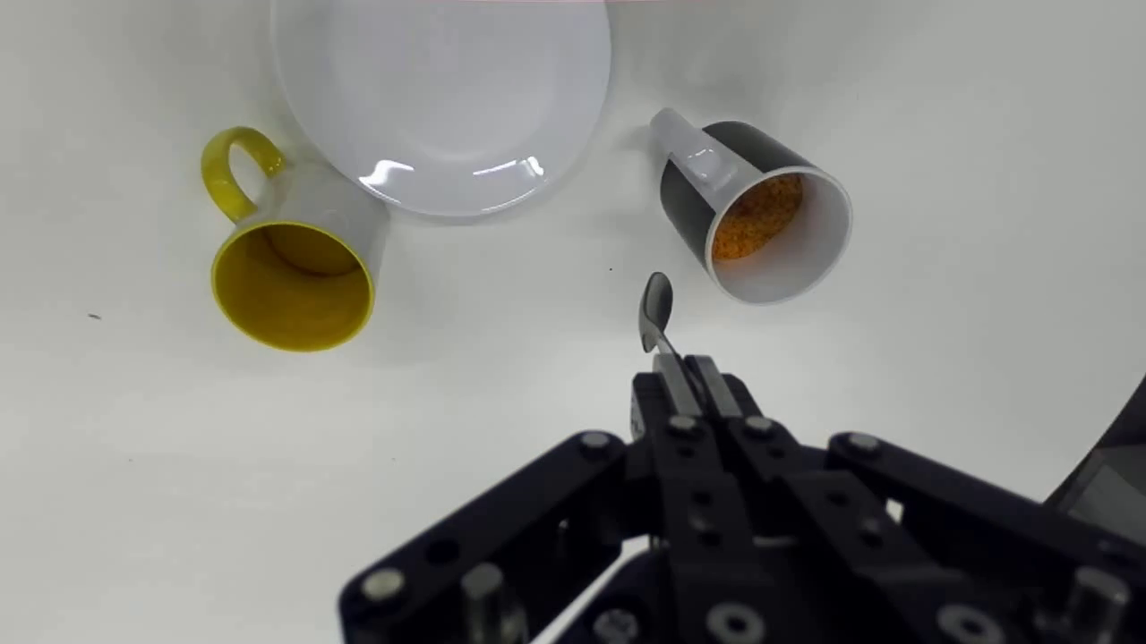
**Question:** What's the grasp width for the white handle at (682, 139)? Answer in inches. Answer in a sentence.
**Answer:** The white handle at (682, 139) is roughly 0.9 inches across.

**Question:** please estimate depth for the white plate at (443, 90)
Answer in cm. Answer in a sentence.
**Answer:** The white plate at (443, 90) has a depth from the camera of 37.3 centimeters.

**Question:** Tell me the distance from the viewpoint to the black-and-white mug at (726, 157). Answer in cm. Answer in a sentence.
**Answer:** The camera is separated from the black-and-white mug at (726, 157) by 34.7 centimeters.

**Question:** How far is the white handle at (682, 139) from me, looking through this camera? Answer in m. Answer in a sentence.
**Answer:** Seen from the camera, the white handle at (682, 139) lies at a depth of 0.359 meters.

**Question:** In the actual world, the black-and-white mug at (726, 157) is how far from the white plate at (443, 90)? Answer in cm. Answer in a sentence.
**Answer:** In the real scene, the black-and-white mug at (726, 157) and the white plate at (443, 90) are separated by 17.4 centimeters, point to point.

